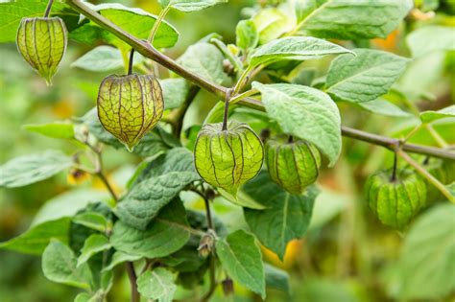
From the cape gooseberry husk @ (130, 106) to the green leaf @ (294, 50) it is 9.2 centimetres.
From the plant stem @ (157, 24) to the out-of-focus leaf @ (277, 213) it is 17.1 centimetres.
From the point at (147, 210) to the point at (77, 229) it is 10.0 centimetres.
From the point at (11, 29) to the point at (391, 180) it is 25.6 centimetres.
